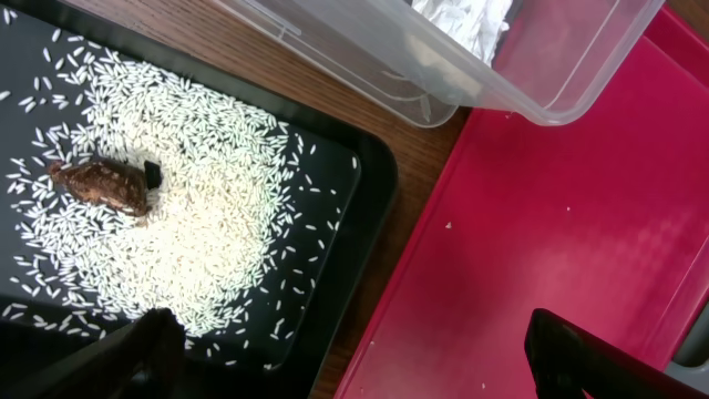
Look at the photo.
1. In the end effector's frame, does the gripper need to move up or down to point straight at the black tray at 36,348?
Down
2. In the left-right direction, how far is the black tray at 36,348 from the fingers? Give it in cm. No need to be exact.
Left: 18 cm
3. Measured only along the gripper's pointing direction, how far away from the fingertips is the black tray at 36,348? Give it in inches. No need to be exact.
Around 3 in
